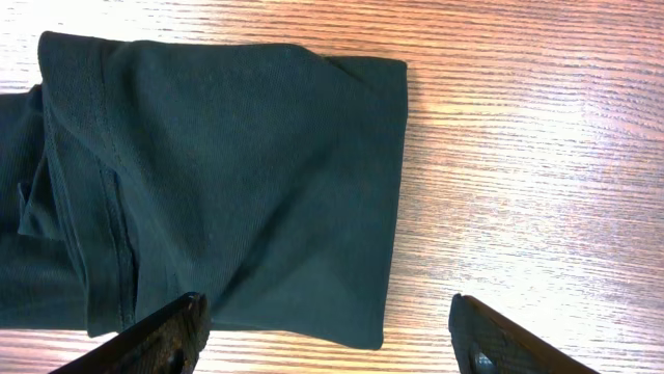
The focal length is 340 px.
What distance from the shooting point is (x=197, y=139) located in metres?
0.164

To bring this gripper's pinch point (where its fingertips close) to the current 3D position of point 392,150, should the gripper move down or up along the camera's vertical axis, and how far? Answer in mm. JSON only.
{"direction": "up", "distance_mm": 52}

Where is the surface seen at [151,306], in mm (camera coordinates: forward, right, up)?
(190, -101, -69)

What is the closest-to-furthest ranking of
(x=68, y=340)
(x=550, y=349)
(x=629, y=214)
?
(x=550, y=349) < (x=629, y=214) < (x=68, y=340)

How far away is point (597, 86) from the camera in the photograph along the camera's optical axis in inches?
6.34

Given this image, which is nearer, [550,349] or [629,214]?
[550,349]

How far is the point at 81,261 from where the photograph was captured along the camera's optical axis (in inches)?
7.25

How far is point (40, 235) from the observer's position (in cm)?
18.2

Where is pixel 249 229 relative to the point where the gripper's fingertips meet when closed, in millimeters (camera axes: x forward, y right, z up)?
(78, -41, 13)

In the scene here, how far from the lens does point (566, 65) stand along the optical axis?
15.9 cm

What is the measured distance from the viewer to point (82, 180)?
172 mm

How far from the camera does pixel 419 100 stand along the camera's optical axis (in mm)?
164

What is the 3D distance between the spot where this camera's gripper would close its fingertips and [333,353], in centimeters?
12.5

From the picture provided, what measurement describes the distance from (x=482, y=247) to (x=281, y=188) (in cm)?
11.3

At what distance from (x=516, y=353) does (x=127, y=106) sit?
0.577 ft

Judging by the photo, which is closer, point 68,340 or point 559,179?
point 559,179

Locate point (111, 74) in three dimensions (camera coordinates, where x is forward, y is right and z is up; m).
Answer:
(0.155, -0.101, 0.052)

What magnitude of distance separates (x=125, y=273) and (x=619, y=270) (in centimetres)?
27.6

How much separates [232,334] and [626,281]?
226 mm

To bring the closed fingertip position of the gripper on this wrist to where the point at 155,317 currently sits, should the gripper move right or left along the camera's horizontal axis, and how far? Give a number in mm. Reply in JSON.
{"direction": "left", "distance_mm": 38}

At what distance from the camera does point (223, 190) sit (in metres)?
0.170

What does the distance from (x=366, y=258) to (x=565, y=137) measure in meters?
0.117

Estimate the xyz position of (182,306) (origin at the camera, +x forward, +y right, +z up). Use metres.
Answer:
(0.081, -0.036, -0.029)

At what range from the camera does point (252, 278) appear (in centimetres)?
18.0

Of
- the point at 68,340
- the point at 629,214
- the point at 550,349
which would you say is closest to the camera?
the point at 550,349

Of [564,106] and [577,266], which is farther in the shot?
[577,266]

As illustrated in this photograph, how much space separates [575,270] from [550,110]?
3.58 inches
